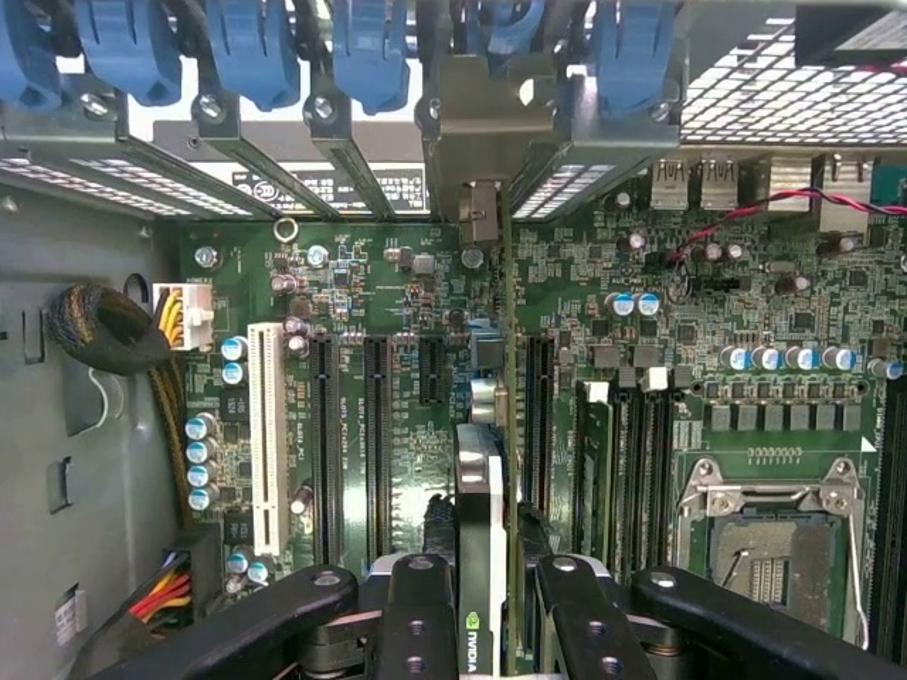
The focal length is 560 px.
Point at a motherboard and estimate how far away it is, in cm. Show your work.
Position in the image: (697, 397)
Opposite edges: (187, 402), (884, 430)
Size in the image = sqrt((884 - 187)^2 + (430 - 402)^2) = 698 px
Real size: about 27.4 cm
Depth = focal length * real size / size in the image = 560 * 27.4 / 698 = 22.0 cm
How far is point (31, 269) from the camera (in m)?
0.144
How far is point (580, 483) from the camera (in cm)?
21.8
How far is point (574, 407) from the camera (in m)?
0.216
